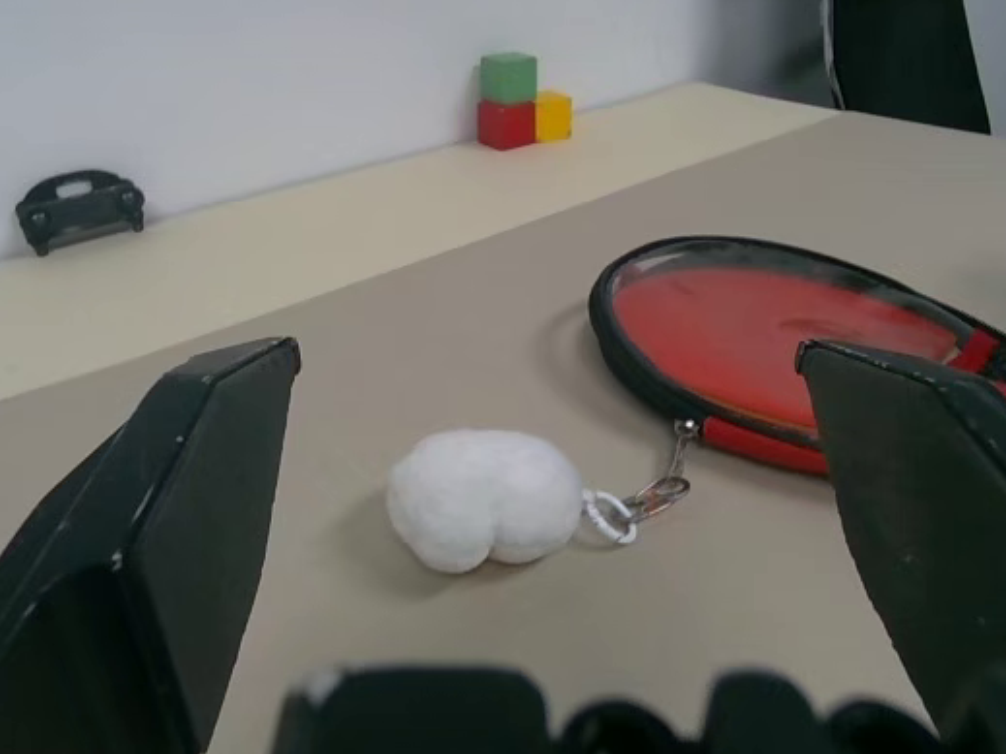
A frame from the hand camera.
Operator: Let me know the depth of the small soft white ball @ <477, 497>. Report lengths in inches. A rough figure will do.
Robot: It's 10 in away.
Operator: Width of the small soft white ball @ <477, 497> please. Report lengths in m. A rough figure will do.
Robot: Roughly 0.04 m.
